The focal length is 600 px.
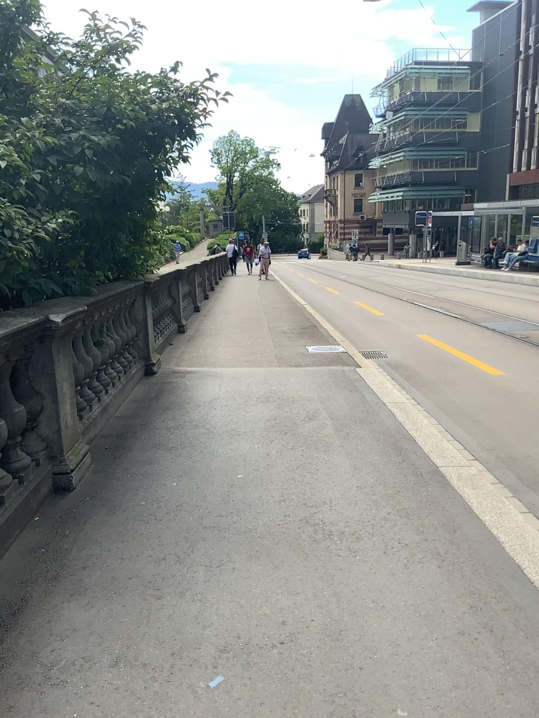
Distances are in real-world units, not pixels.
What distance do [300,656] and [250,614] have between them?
31cm

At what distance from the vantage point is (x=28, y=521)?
9.94 feet

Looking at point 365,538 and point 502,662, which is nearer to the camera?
point 502,662

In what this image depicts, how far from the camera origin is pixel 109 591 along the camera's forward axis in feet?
8.22

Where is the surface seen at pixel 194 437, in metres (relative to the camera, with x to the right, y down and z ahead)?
(-0.55, 0.64, 4.43)

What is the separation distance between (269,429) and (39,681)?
277 cm

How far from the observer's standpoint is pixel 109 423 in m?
4.75

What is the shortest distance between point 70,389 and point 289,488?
56.6 inches

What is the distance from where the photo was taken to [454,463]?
409cm

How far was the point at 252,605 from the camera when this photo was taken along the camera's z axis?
2.43 metres

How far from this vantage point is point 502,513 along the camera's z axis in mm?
3303

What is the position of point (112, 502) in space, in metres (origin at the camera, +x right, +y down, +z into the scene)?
(-0.87, 0.85, 3.36)

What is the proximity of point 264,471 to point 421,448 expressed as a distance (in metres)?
1.23

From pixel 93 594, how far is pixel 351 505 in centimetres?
150

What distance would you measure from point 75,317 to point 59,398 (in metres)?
0.51

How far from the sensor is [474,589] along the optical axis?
2580 millimetres

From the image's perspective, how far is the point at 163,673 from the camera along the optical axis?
6.67ft

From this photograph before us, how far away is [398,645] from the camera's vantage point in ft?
7.23

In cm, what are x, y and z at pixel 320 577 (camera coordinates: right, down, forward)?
(23, 100, 265)
